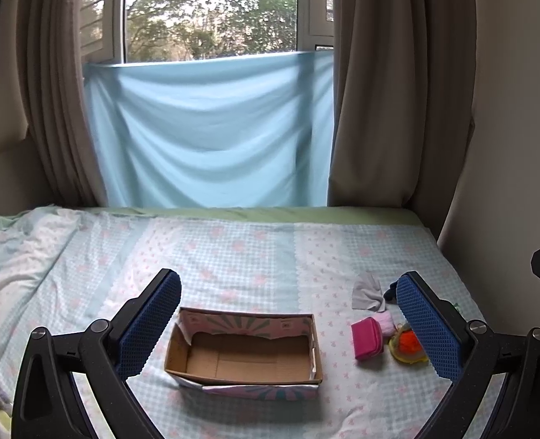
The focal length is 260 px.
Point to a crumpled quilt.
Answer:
[2, 261]

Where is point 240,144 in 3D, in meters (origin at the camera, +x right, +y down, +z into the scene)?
(-0.137, -0.340, 1.138)

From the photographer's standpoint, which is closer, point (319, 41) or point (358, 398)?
point (358, 398)

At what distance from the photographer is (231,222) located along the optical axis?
978 mm

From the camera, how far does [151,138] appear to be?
3.704 ft

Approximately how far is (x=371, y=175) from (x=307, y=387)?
805mm

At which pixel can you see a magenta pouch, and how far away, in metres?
(367, 338), 0.527 metres

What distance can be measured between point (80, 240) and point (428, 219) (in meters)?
1.543

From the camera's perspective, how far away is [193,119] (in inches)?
42.33

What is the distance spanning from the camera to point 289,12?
818 mm

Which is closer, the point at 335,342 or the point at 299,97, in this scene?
the point at 335,342

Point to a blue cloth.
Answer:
(211, 131)

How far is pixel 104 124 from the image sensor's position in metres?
1.082

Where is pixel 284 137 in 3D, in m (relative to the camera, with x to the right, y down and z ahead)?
(0.061, -0.368, 1.115)

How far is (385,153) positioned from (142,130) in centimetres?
111.4

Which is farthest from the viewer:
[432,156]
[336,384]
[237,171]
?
[237,171]

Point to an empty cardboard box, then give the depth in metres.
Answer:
(244, 351), 0.568 metres

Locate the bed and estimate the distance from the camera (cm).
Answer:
[248,252], 85.5 cm

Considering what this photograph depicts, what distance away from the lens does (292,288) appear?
2.393ft

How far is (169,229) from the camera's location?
0.953m

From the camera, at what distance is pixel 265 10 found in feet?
2.684

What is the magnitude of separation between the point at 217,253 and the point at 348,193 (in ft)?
1.911
